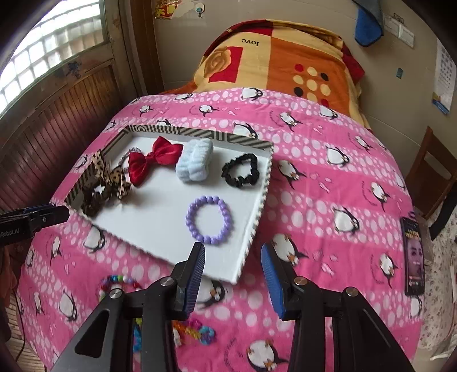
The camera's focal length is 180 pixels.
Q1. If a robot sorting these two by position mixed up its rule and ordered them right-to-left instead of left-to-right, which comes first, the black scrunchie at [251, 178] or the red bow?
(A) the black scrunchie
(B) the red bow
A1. (A) the black scrunchie

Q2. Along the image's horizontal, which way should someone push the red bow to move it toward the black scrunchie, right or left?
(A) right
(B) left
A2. (A) right

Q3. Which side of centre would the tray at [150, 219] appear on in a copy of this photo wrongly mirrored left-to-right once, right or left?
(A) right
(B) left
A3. (A) right

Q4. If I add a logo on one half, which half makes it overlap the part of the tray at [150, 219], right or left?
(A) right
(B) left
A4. (B) left

